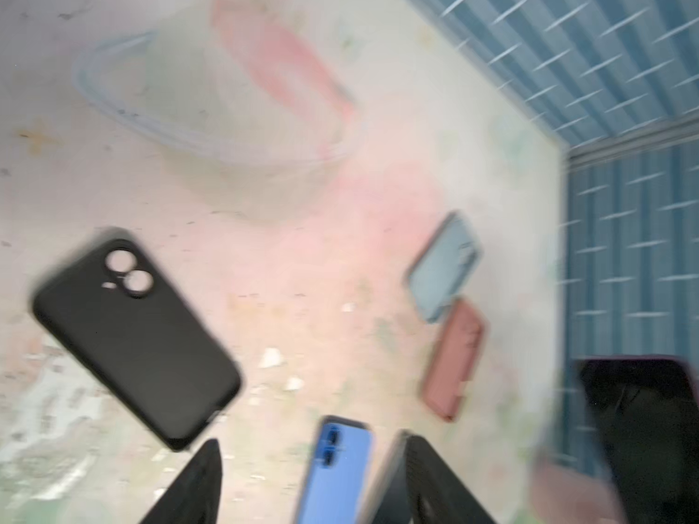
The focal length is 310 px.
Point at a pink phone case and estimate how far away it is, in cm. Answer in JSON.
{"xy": [459, 346], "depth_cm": 43.9}
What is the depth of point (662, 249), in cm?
57.4
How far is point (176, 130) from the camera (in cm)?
25.9
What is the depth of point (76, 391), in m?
0.216
